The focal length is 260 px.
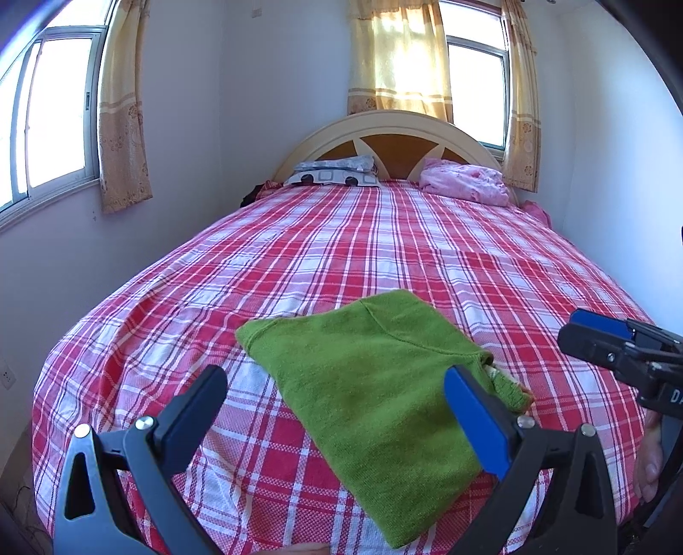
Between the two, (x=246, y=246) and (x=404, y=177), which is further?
(x=404, y=177)

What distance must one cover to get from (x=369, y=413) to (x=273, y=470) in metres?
0.10

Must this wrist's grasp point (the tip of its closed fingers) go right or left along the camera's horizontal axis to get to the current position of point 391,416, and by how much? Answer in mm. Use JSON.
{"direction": "right", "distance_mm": 45}

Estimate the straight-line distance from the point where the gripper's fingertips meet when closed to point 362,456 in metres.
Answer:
0.09

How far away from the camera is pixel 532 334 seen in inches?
12.27

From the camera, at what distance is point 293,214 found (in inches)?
34.34

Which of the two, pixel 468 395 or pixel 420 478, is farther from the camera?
pixel 420 478

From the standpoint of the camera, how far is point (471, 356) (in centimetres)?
22.7

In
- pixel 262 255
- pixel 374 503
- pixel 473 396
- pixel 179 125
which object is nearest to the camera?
pixel 473 396

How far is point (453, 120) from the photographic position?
1.40 meters

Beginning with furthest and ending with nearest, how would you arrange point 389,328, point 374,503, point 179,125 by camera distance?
point 179,125 → point 389,328 → point 374,503

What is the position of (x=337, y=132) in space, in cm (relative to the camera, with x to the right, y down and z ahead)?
(2.5, -104.0, 150.2)

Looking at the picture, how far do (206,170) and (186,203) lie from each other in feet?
1.06

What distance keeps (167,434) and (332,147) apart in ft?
5.91

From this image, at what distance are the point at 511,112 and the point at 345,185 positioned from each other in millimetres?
1326

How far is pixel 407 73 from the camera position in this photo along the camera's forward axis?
1231 millimetres

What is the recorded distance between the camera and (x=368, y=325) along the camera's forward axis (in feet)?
0.95

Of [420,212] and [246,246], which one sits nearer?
[246,246]

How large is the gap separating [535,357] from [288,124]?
73.13 inches

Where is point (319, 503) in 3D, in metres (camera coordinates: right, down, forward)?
(-0.011, 0.170, 0.158)

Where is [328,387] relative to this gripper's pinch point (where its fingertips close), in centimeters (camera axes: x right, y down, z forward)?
(-0.5, 4.7, 8.1)

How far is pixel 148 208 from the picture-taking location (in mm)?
1100

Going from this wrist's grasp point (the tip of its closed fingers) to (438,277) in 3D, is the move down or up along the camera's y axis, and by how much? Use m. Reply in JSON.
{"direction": "up", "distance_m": 0.061}

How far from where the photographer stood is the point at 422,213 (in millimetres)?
888

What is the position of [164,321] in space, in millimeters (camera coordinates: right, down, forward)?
(-264, 48, 348)

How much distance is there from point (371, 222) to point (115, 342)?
0.71 meters

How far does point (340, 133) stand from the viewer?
59.08 inches
